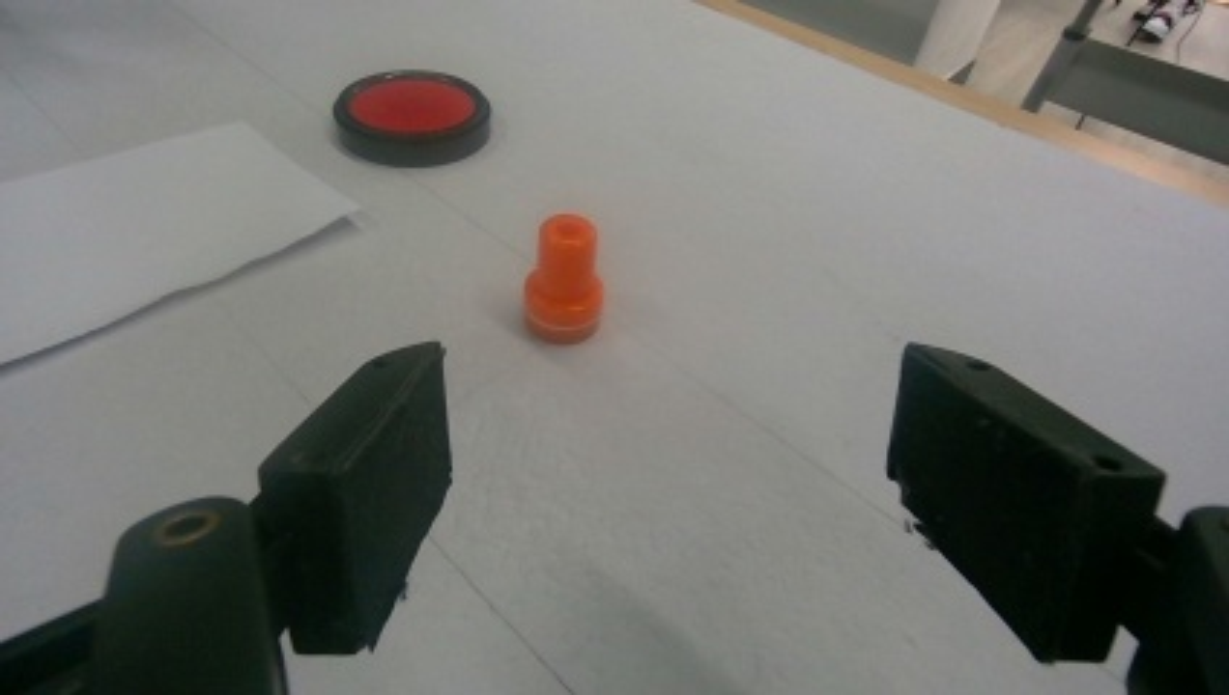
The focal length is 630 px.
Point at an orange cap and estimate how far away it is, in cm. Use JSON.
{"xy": [566, 293], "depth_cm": 19.7}
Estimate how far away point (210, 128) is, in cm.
27.7
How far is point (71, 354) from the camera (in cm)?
18.3
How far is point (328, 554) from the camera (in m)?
0.065
